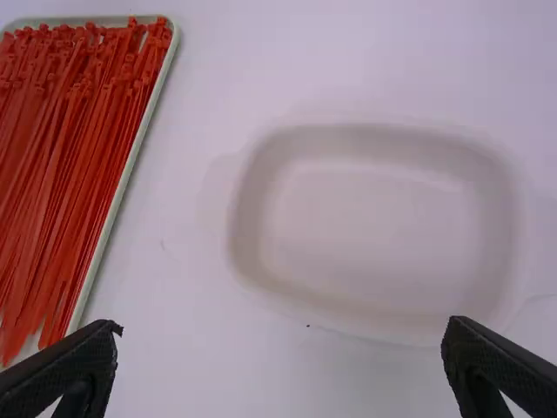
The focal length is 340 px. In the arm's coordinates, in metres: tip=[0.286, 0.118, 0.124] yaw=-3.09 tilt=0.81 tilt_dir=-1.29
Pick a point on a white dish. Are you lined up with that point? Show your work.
White dish: at (374, 225)
Going straight down, the gripper lands at: (330, 334)
Error right in the picture ~ 0.034 m
Error up in the picture ~ 0.076 m
Picture right, in the arm's axes = (cos(yaw), sin(yaw)) = (cos(-3.09), sin(-3.09)) = (-0.999, -0.052)
Picture up, in the arm's axes = (-sin(yaw), cos(yaw)) = (0.052, -0.999)
Move = error right * picture right + error up * picture up = 0.034 * (-0.999, -0.052) + 0.076 * (0.052, -0.999) = (-0.030, -0.078) m
New position = tip + move = (0.286, 0.118) + (-0.030, -0.078) = (0.256, 0.040) m
Distance to move = sqrt((-0.030)**2 + (-0.078)**2) = 0.084 m
Lined up (within 0.02 m)? 0.084 >= 0.02, so no
